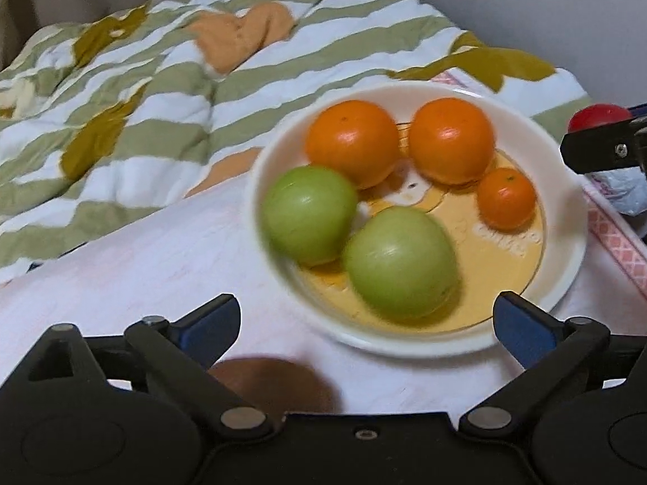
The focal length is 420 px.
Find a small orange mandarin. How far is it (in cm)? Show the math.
Location: (507, 197)
Edge pixels: (483, 223), (528, 178)
Size in the image = sqrt((528 - 483)^2 + (223 - 178)^2) = 64 px
True size: about 3.7 cm
Depth = focal length * true size / size in the image = 420 * 3.7 / 64 = 24.3 cm
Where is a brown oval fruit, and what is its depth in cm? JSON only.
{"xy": [278, 384], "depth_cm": 16.7}
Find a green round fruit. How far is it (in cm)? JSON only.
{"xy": [400, 263], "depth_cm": 18.6}
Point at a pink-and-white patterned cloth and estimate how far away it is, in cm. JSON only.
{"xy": [154, 260], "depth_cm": 24.6}
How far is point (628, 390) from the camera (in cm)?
6.1
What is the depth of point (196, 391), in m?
0.068
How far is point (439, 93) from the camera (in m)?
0.294
